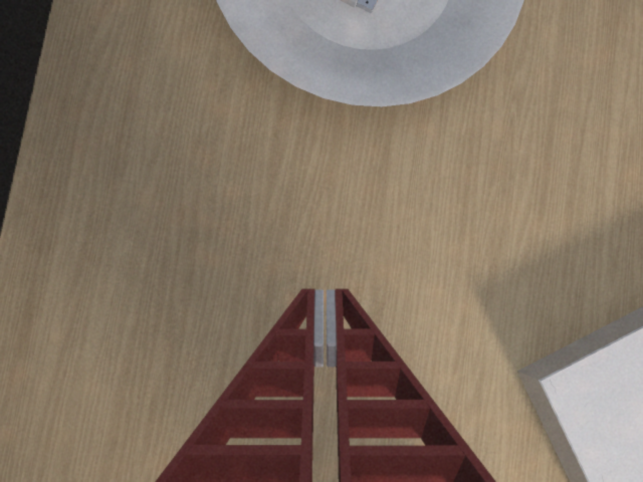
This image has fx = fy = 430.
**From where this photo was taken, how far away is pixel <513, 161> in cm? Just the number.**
31

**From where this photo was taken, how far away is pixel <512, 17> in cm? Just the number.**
30

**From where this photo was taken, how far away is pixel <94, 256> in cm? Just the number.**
29

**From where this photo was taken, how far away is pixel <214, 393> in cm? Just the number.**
28

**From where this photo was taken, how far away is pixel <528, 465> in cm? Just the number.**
29

